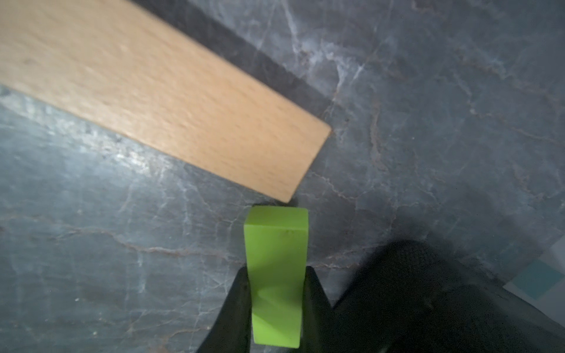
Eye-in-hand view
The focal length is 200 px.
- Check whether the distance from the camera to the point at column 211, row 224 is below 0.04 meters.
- No.
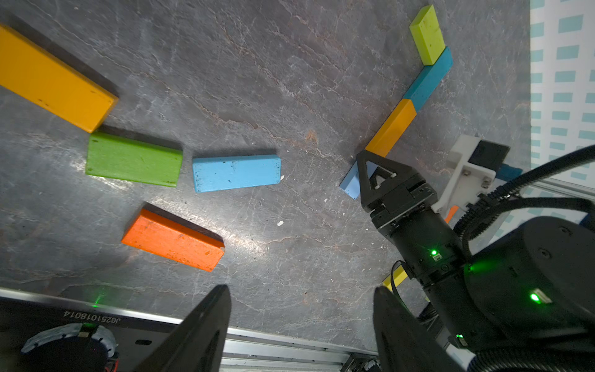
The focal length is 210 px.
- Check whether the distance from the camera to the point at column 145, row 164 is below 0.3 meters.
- Yes.
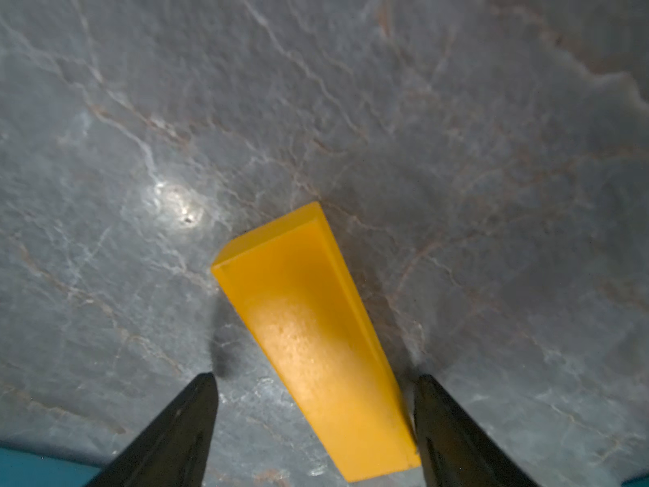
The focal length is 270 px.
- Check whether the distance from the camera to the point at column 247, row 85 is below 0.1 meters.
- Yes.
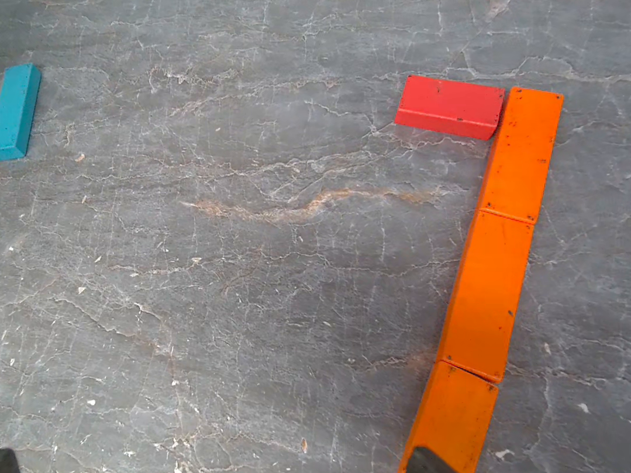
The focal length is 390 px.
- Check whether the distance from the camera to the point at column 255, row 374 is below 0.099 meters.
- No.
